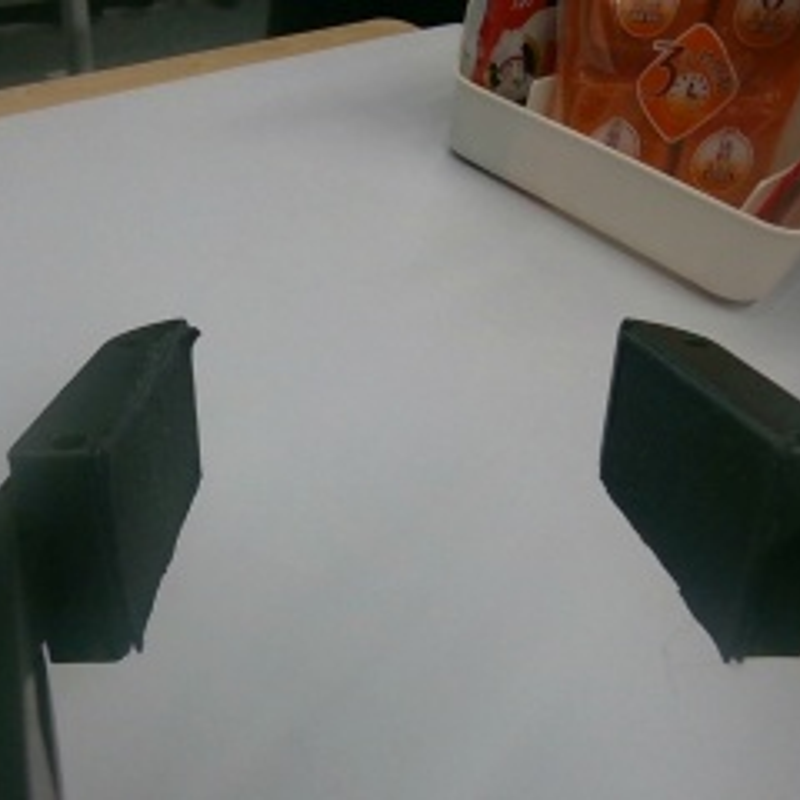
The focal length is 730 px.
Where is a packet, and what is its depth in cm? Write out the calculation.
Position in the image: (681, 71)
Endpoints: (558, 103), (791, 103)
Apparent size = 791 - 558 = 233 px
Real size ~ 13.1 cm
Distance = focal length * real size / apparent size = 730 * 13.1 / 233 = 41.0 cm
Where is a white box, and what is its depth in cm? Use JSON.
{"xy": [701, 238], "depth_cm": 37.2}
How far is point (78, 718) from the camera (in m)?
0.191
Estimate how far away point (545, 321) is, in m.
0.355
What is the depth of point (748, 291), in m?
0.377
